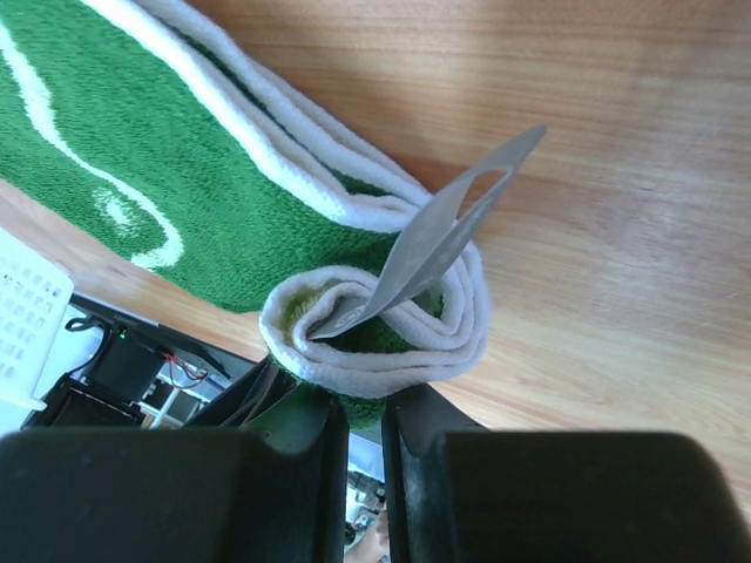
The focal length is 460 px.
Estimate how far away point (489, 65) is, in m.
0.074
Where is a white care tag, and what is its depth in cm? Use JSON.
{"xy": [428, 245], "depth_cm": 9.7}
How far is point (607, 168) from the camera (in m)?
0.081
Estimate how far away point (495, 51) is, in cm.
7.2
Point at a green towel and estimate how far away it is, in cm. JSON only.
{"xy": [147, 131], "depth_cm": 10.9}
